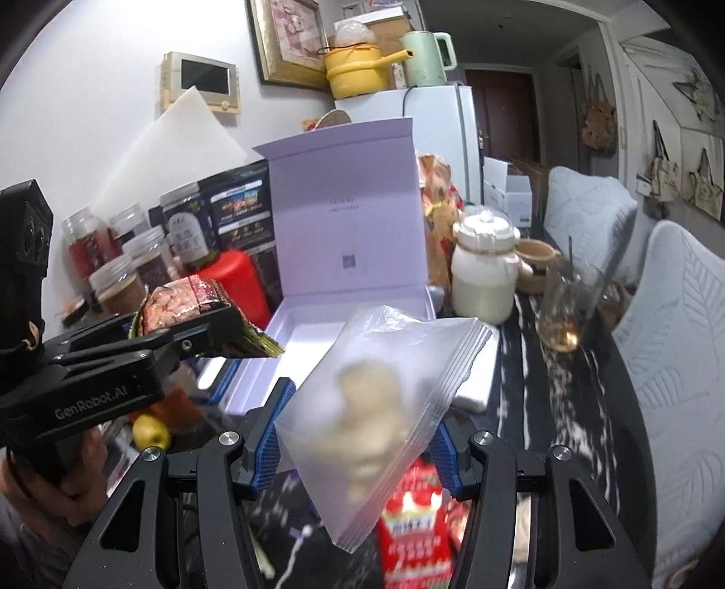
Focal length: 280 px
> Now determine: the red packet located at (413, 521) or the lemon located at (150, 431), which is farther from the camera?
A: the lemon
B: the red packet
A
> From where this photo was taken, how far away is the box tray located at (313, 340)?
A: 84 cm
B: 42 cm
B
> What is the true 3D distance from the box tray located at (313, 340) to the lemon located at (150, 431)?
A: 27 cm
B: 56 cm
A
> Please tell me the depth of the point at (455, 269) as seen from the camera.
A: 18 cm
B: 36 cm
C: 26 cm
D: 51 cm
B
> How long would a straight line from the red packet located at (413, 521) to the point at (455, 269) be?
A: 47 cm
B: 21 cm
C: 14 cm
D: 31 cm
D
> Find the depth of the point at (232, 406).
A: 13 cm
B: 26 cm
B
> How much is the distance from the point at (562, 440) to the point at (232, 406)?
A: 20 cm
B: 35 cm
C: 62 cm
B
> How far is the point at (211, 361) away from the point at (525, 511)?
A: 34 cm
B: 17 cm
A
